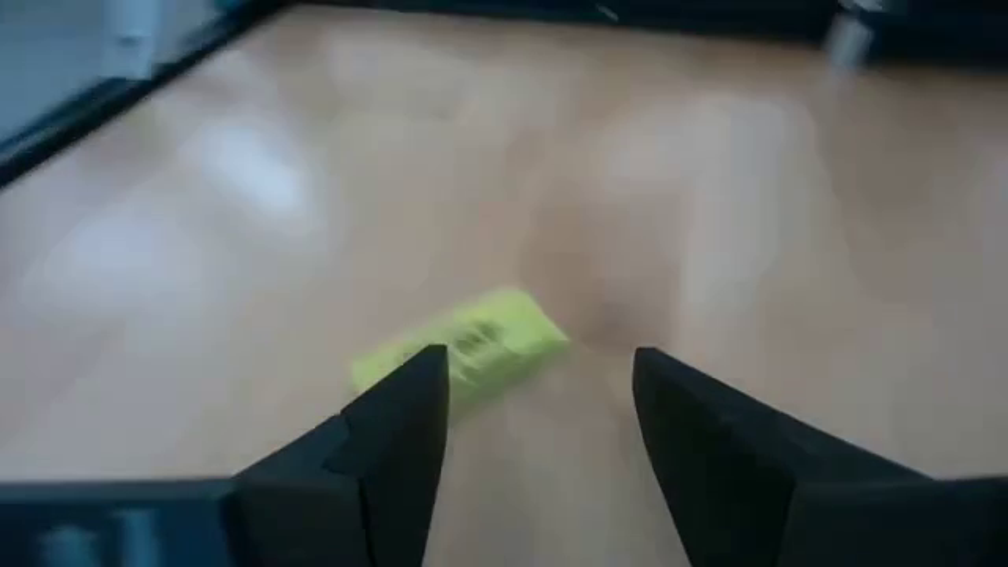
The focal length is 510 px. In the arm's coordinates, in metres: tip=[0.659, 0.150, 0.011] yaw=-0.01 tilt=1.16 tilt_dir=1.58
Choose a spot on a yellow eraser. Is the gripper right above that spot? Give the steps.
Yellow eraser: at (462, 347)
Going straight down, the gripper lands at: (551, 385)
Offset right in the image ≈ -0.020 m
Offset up in the image ≈ 0.008 m
Image right, in the arm's axes = (cos(yaw), sin(yaw)) = (cos(-0.01), sin(-0.01)) = (1.000, -0.010)
Image up, in the arm's axes = (-sin(yaw), cos(yaw)) = (0.010, 1.000)
Move = offset right × image right + offset up × image up = -0.020 × (1.000, -0.010) + 0.008 × (0.010, 1.000) = (-0.020, 0.008) m
Target = tip + move = (0.659, 0.150) + (-0.020, 0.008) = (0.639, 0.158) m
Length of the move = √((-0.020)² + 0.008²) = 0.022 m
Lined up (within 0.02 m)? 0.022 ≥ 0.02, so no
